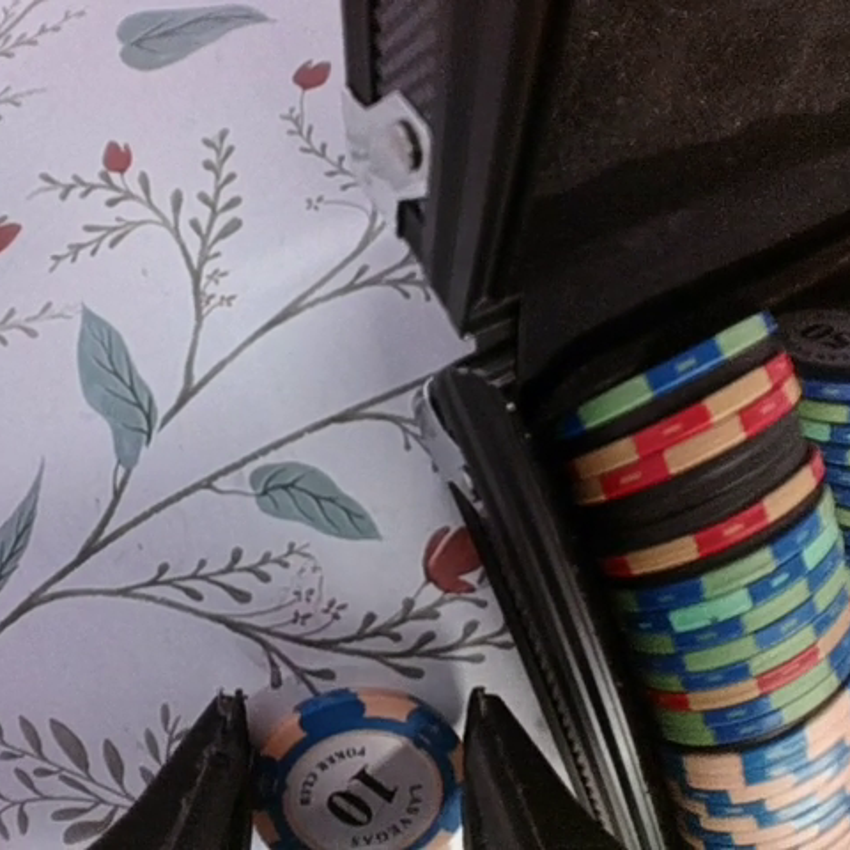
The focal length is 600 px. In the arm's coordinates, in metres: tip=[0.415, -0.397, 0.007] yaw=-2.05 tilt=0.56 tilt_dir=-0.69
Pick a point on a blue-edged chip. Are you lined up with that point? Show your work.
Blue-edged chip: pixel (356, 771)
Going straight down, the gripper lands at: (356, 721)
Offset right in the image ≈ 0.000 m
Offset up in the image ≈ -0.007 m
Image right, in the arm's axes = (cos(yaw), sin(yaw)) = (cos(-2.05), sin(-2.05)) = (-0.461, -0.887)
Image up, in the arm's axes = (-sin(yaw), cos(yaw)) = (0.887, -0.461)
Move = offset right × image right + offset up × image up = 0.000 × (-0.461, -0.887) + (-0.007) × (0.887, -0.461) = (-0.006, 0.003) m
Target = tip + move = (0.415, -0.397) + (-0.006, 0.003) = (0.409, -0.394) m
Distance to move = √((-0.006)² + 0.003²) = 0.007 m
Lined up (within 0.02 m)? 0.007 < 0.02, so yes
